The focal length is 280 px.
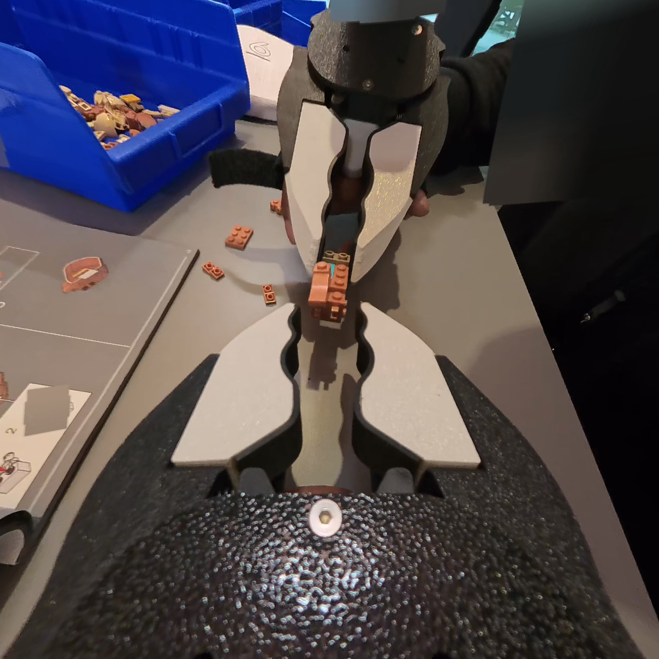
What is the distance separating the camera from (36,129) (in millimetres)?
184

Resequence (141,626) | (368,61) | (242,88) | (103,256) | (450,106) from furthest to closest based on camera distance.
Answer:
(242,88)
(450,106)
(103,256)
(368,61)
(141,626)

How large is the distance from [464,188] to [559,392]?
26.4 centimetres

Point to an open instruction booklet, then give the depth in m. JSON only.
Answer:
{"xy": [89, 321], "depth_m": 0.175}

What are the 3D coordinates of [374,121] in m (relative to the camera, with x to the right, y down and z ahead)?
(0.027, -0.125, 0.166)

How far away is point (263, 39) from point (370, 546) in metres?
0.549

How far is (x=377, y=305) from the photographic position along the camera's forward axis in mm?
223

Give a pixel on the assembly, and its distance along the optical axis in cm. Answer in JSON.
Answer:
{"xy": [328, 285], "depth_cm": 13.1}

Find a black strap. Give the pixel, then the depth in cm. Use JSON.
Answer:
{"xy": [242, 171], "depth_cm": 18.4}

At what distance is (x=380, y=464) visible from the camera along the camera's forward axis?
70 mm

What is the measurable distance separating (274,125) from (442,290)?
0.316m

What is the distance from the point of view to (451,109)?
10.51 inches

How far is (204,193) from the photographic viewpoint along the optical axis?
26.7cm

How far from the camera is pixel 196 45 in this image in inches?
11.13

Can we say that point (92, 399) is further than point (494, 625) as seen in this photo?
Yes

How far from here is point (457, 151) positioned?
0.311 m

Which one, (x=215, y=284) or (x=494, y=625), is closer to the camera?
(x=494, y=625)

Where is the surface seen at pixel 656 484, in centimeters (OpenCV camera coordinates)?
(19.0, 9.0, 16.1)

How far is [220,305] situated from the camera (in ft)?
0.658

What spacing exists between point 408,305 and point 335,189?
0.106 m
